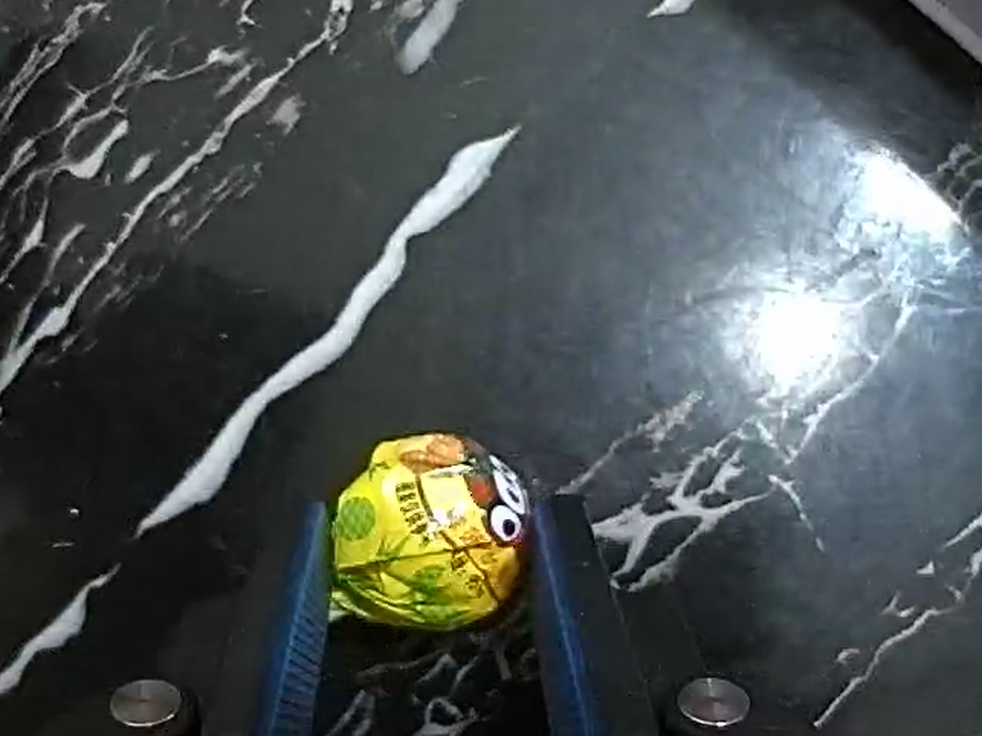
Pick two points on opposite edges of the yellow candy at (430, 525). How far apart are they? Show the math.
Real size ~ 2.5 cm
Opposite edges: (430, 434), (430, 629)
Size in the image = 629 - 434 = 195 px
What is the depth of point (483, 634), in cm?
13.6
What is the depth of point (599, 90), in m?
0.151
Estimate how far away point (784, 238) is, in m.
0.139
